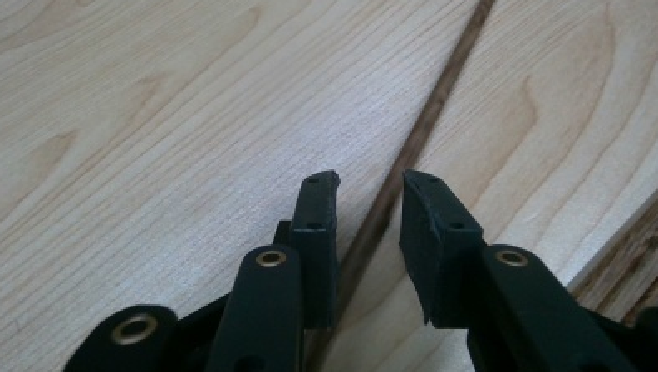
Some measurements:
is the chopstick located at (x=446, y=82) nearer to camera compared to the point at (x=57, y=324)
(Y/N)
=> N
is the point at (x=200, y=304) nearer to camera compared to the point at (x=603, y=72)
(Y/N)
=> Y
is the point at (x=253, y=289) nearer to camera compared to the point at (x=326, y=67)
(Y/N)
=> Y
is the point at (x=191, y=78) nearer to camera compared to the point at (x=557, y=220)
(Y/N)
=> N
